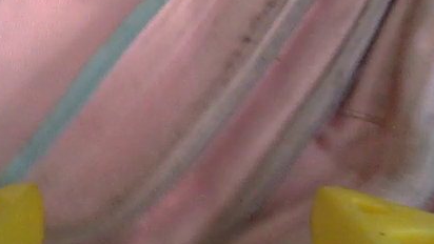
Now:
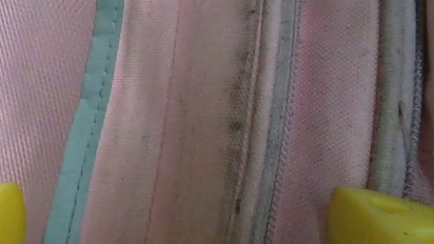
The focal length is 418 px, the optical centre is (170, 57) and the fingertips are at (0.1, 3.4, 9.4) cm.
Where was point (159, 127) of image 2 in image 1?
[193, 28]
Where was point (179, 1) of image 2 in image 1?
out of view
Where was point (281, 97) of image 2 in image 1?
[281, 36]
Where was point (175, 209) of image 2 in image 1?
[182, 75]
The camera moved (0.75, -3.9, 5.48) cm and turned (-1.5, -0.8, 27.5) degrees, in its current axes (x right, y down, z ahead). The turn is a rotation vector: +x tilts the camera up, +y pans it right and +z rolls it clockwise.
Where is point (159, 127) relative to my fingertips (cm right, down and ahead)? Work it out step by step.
Same point in image 1: (193, 28)
Lens distortion: small
Corrected for the turn = (193, 28) rotated by (1.5, 0.8, -27.5) degrees = (180, 9)
Parallax in y = 9 − 127 = -118 px
Pixels from centre = 9 − 57 = -48 px
Depth = (focal length × move down − pixels from centre × move ahead) ÷ parallax = (418 × (-3.9) − (-48) × 5.48) ÷ (-118) = (-1630.2 − (-263.04)) ÷ (-118) = -1367.16 ÷ (-118) = 11.6 cm
Right of the camera = (x − centre x) × depth ÷ focal length = (159 − 170) × 11.6 ÷ 418 = -0.3 cm
Down from the camera = (y − centre y) × depth ÷ focal length = (127 − 57) × 11.6 ÷ 418 = 1.9 cm
Offset = (right, down, depth) − fingertips = (-0.3, 1.9, 11.6) − (0.1, 3.4, 9.4) = (-0.4, -1.5, 2.2) cm
Between the fingers? no
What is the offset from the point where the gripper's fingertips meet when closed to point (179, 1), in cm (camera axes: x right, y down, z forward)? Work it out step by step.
Same point in image 1: out of view, so can't triangulate
Depth ≈ 11.5 cm
Right of the camera = (x − centre x) × depth ÷ focal length = (179 − 170) × 11.5 ÷ 418 = 0.2 cm
Down from the camera = (y − centre y) × depth ÷ focal length = (1 − 57) × 11.5 ÷ 418 = -1.5 cm
Offset = (right, down, depth) − fingertips = (0.2, -1.5, 11.5) − (0.1, 3.4, 9.4) = (0.1, -4.9, 2.1) cm
Between the fingers? no
